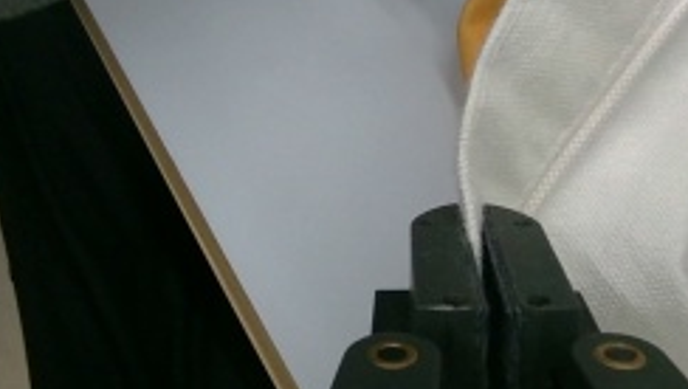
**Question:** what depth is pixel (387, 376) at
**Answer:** 2.6in or so.

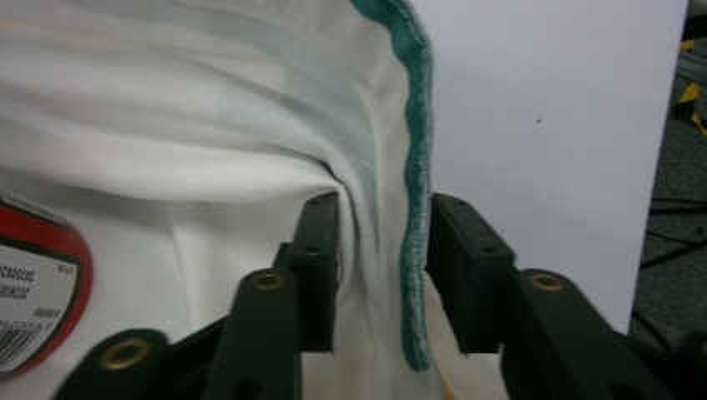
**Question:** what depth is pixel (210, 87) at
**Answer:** 4.0in or so.

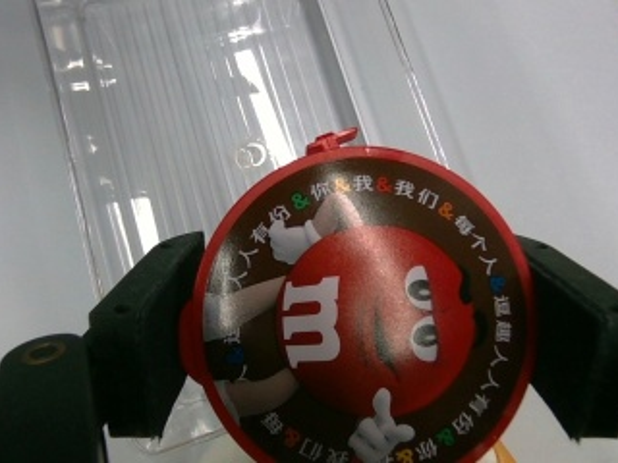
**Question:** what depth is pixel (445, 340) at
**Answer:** 2.6in or so.

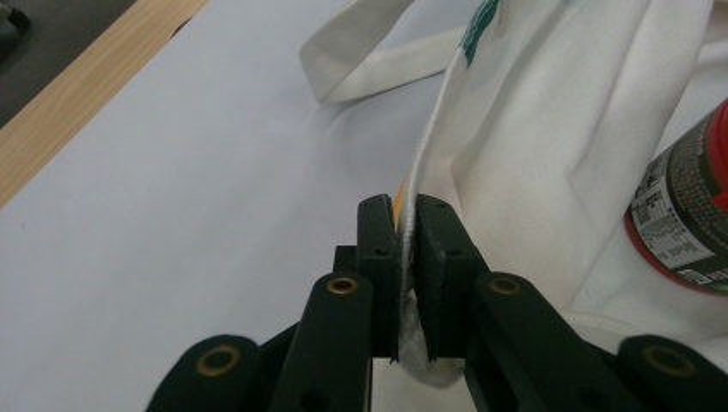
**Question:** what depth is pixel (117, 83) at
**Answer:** 11.2in or so.

